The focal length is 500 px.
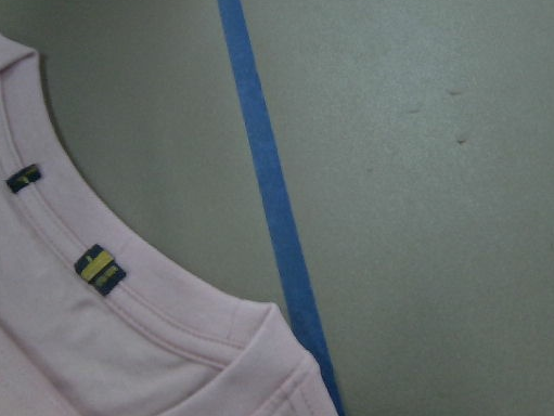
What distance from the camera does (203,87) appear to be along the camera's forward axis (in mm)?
208

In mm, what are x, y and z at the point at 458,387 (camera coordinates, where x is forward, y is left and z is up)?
(161, -58, -58)

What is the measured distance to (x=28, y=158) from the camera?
20.5cm

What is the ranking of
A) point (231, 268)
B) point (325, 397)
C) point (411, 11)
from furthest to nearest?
1. point (411, 11)
2. point (231, 268)
3. point (325, 397)

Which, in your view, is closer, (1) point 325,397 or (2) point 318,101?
(1) point 325,397

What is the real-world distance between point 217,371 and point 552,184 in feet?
0.448

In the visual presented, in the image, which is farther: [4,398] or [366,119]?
[366,119]

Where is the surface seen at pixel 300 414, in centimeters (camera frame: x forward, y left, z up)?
(16.1, -0.8, -6.5)

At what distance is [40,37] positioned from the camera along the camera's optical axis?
22.6cm

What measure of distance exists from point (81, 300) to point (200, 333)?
0.045 meters

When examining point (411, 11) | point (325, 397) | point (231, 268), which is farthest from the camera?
point (411, 11)

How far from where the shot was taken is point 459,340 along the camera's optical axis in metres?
0.165

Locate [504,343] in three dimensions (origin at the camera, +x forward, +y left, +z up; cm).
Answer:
(16.3, -7.5, -4.5)

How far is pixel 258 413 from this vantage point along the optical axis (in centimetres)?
16.4

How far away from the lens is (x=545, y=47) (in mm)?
197

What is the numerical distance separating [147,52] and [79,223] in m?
0.079

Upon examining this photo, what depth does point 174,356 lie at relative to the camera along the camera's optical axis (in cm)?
17.4

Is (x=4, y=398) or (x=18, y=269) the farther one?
(x=18, y=269)

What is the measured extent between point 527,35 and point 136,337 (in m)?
0.193

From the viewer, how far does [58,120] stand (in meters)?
0.211

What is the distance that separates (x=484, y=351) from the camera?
163mm

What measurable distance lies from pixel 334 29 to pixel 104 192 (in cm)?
11.5

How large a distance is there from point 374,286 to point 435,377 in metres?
0.035
